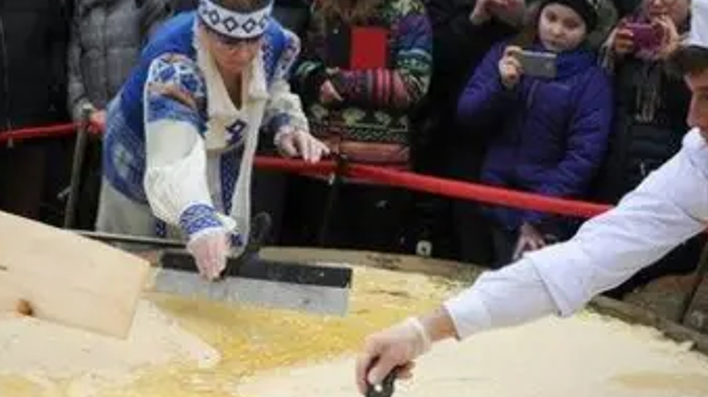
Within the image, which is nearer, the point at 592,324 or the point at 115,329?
the point at 115,329

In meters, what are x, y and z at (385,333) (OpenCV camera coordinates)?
(0.06, 0.24, 2.30)

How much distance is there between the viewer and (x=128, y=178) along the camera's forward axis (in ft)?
11.2

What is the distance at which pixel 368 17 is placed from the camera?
4.30 metres

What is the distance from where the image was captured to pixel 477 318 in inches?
94.6

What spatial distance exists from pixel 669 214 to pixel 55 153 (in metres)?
3.03

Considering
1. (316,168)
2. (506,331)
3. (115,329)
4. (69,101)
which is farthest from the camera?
(69,101)

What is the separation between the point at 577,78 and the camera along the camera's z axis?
162 inches

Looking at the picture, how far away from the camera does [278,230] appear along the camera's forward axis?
460 cm

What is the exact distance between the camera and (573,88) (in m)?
4.10

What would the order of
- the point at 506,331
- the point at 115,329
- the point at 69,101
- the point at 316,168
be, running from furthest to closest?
the point at 69,101 → the point at 316,168 → the point at 506,331 → the point at 115,329

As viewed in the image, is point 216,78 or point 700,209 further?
point 216,78

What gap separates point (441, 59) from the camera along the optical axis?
4.52 m

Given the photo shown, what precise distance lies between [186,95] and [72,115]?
6.19 feet

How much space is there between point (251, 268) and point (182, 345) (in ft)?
1.10

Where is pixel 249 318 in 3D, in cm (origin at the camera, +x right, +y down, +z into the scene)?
(-24, 28, 299)

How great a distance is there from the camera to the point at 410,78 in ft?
14.0

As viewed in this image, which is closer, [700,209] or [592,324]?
[700,209]

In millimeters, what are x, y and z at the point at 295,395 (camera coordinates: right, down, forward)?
(-116, 394, 2586)

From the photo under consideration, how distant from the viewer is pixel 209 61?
3.14 meters

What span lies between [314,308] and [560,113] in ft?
4.62

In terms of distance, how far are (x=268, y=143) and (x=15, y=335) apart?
167cm

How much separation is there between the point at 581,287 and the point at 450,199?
2180 millimetres
